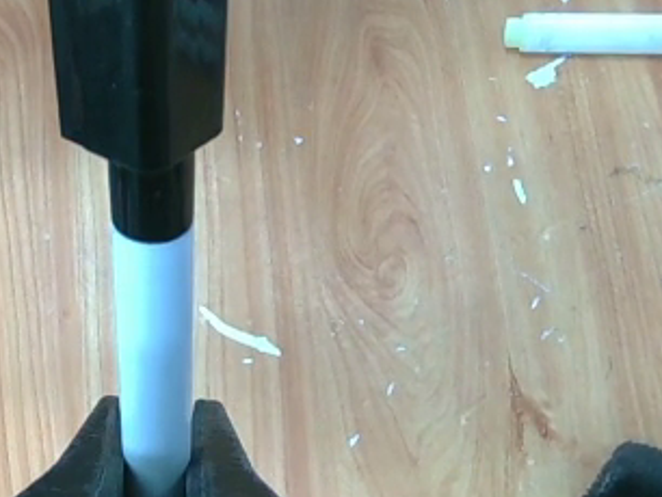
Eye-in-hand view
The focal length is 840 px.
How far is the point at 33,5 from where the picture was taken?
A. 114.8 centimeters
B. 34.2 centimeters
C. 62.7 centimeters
B
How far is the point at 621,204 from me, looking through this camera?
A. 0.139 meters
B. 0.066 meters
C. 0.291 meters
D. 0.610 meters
C
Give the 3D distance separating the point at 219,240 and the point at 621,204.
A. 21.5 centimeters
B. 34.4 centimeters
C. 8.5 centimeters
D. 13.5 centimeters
D
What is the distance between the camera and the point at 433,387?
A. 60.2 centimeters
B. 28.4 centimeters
B
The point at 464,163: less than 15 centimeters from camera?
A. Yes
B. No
B
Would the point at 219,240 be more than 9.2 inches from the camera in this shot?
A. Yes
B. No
A
